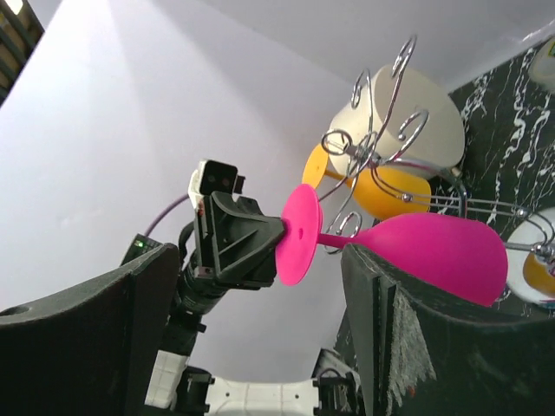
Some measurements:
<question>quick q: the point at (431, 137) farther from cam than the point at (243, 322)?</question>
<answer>No</answer>
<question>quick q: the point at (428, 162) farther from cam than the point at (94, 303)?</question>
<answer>Yes</answer>
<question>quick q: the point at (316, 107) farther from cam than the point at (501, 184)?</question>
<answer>Yes</answer>
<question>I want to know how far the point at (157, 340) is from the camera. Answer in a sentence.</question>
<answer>The point at (157, 340) sits about 12.1 cm away.</answer>
